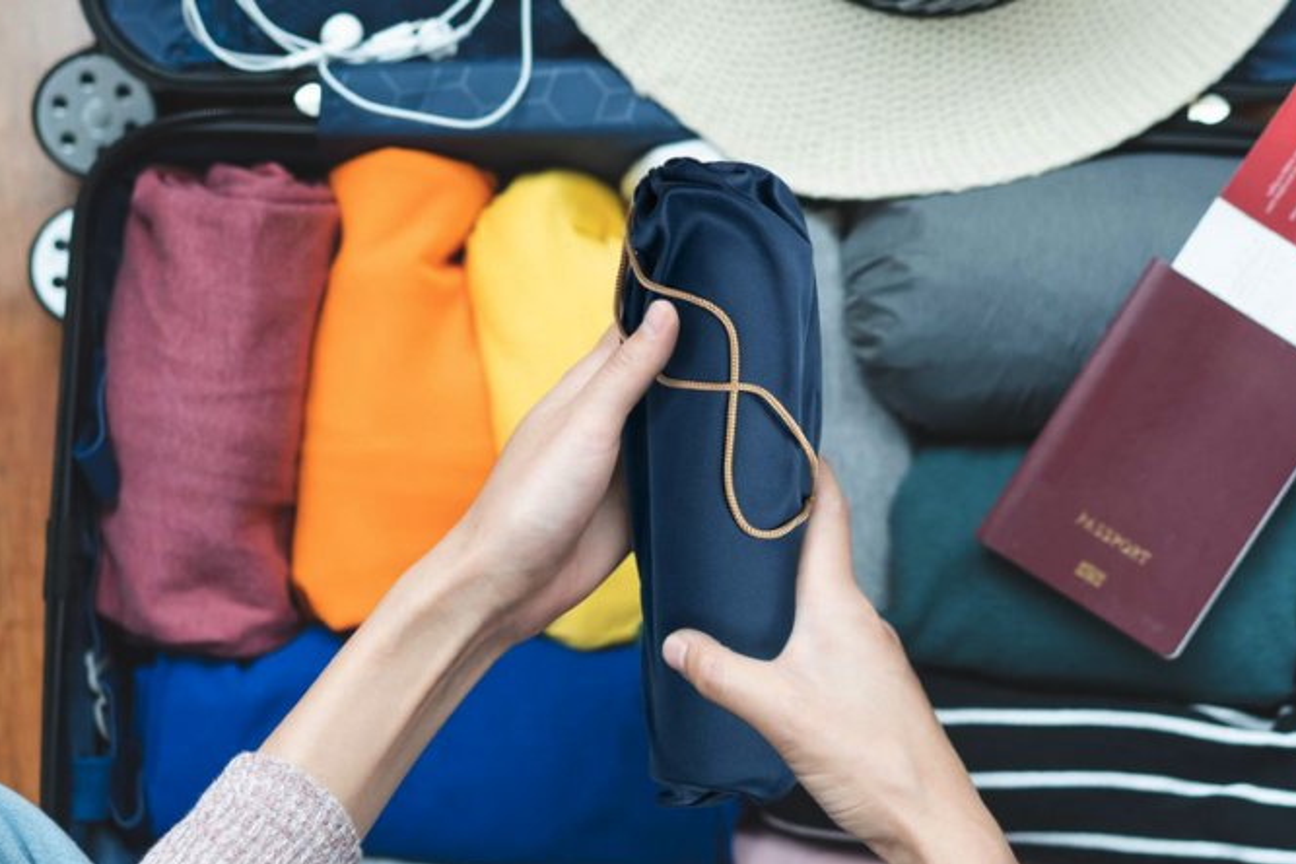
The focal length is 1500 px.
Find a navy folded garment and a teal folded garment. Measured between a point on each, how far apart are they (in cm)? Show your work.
Navy folded garment: pixel (694, 433), depth: about 51.4 cm
Teal folded garment: pixel (1067, 635), depth: about 64.1 cm
Offset in the image plane: about 17.7 cm
Depth offset = 64.1 - 51.4 = 12.7 cm
Total distance = sqrt(offset in the image plane^2 + depth offset^2) = sqrt(17.7^2 + 12.7^2) = 21.8 cm
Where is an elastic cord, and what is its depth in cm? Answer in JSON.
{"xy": [719, 385], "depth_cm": 51.1}
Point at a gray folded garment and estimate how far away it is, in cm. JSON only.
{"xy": [1013, 286], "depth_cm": 62.3}
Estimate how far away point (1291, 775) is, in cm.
64.5
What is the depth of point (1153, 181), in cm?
63.7
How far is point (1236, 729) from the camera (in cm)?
64.9
